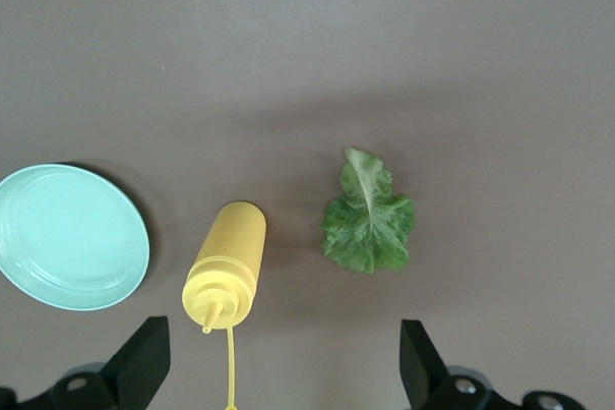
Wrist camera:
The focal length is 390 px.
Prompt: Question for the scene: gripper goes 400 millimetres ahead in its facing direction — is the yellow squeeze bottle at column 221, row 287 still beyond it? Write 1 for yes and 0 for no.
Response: 0

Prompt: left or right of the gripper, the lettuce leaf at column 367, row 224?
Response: Right.

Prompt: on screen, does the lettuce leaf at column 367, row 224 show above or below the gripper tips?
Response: In the photo, the lettuce leaf at column 367, row 224 is above the gripper tips.

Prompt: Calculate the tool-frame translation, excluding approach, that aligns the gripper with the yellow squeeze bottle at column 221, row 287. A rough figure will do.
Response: Move the gripper 7 centimetres to the left and 5 centimetres down.

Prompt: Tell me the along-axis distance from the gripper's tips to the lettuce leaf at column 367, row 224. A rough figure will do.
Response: Roughly 32 centimetres.

